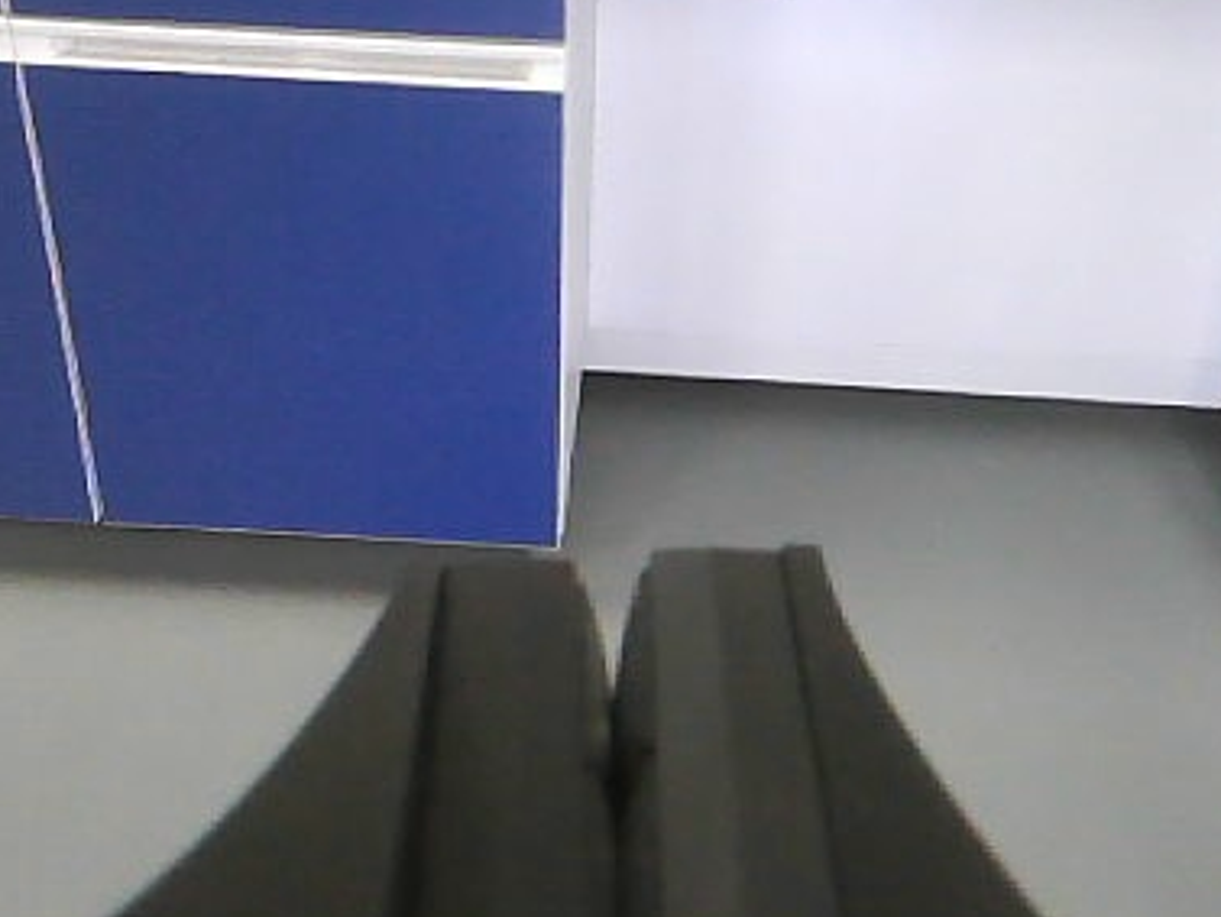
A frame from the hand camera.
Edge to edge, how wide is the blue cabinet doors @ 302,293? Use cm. 38.0
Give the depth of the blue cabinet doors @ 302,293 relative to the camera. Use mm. 1212
